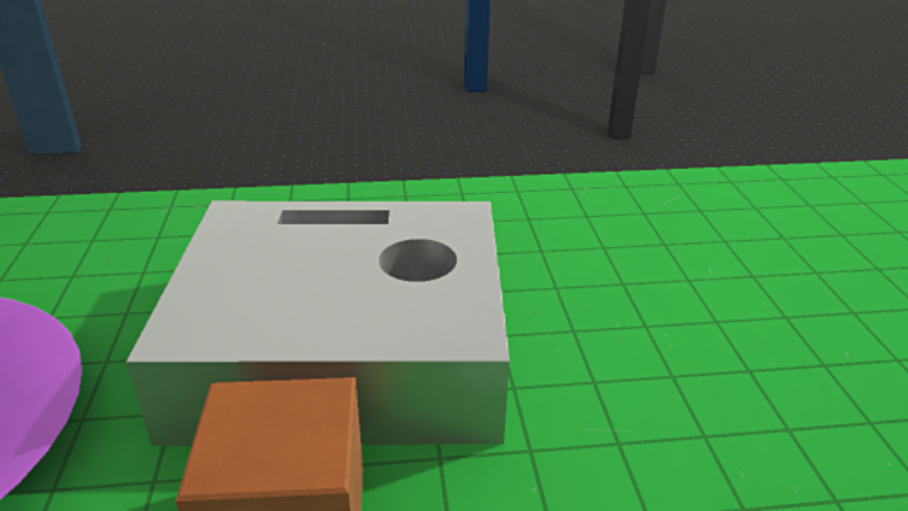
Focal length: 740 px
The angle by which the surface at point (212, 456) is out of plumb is 90°.
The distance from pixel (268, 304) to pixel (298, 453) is 10.3 cm.
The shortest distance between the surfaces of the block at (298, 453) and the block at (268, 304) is 1.6 cm.
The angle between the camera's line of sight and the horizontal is 33°.
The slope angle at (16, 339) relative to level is 19°.
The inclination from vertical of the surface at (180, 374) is 0°.
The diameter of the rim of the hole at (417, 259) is 4.1 cm.
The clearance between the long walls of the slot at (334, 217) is 1.6 cm.
